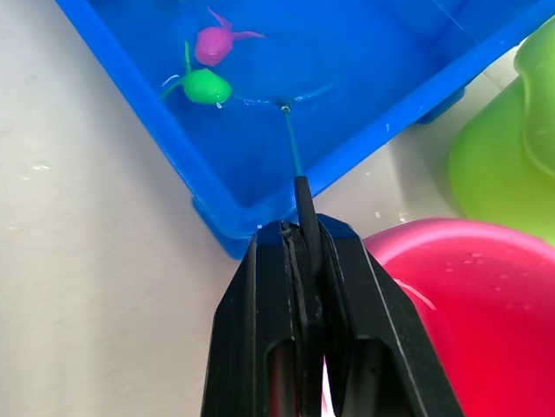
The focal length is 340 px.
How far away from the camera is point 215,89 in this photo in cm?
18.1

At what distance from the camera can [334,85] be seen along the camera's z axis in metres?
0.21

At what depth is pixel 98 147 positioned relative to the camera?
0.667 ft

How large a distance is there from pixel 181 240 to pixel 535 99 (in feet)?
0.61

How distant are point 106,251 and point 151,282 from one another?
3.0cm

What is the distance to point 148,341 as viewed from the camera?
0.18 meters

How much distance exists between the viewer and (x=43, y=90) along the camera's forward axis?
20.9 cm

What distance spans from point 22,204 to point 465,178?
259 mm

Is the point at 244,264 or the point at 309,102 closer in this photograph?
the point at 244,264

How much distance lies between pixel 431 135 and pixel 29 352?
0.26 m

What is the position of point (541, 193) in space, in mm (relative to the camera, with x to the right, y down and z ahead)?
(127, -7, 164)

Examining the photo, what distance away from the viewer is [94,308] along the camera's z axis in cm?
18.0

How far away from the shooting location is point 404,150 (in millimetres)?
219

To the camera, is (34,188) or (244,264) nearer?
(244,264)

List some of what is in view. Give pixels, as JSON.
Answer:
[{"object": "pink bucket", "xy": [469, 296]}]

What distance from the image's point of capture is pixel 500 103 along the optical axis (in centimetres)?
17.4

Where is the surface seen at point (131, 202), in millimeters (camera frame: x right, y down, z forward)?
(-84, -4, 197)
